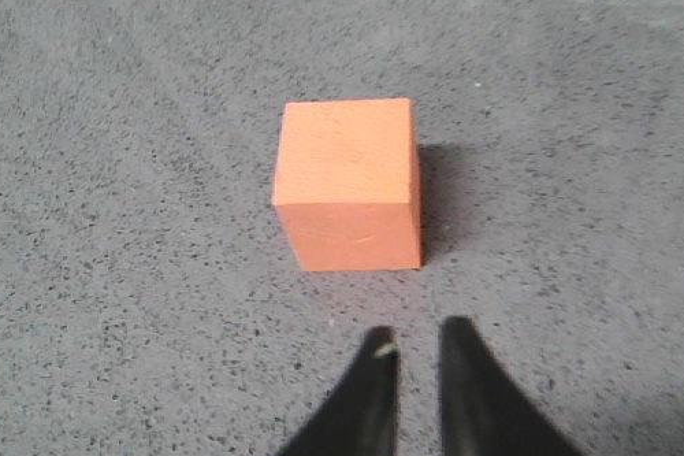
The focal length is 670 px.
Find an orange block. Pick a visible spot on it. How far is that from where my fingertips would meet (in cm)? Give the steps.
Where the fingertips would meet: at (432, 374), depth ≈ 11.7 cm
Orange block: at (345, 197), depth ≈ 28.9 cm
Forward = object depth - fingertip depth = 28.9 - 11.7 = 17.2 cm
Right of the fingertips ≈ -3.3 cm
Down from the fingertips ≈ -2.8 cm
Total distance = sqrt(forward^2 + right^2 + down^2) = sqrt(17.2^2 + (-3.3)^2 + (-2.8)^2) = 17.7 cm
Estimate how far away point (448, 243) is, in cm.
34.5
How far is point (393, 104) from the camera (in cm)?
32.0
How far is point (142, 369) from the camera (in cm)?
31.7
